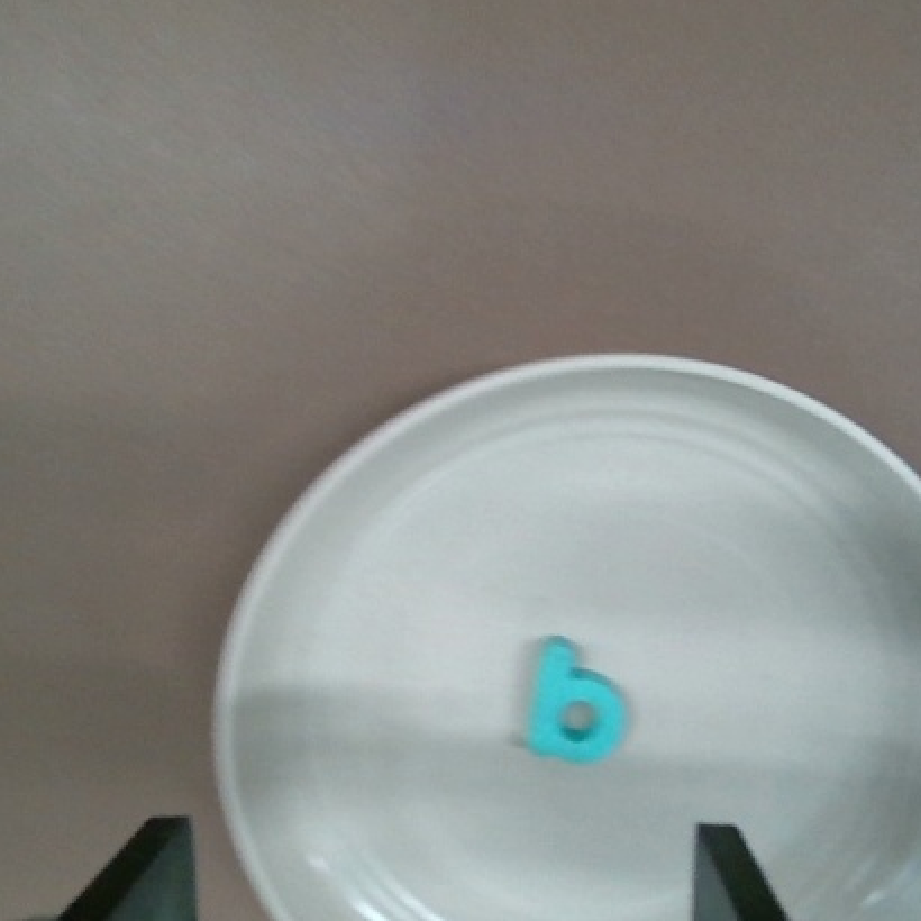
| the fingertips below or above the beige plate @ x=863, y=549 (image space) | Below. |
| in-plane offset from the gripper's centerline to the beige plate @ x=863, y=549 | Right by 0.101 m; up by 0.048 m. |
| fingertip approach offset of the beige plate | 0.060 m. |
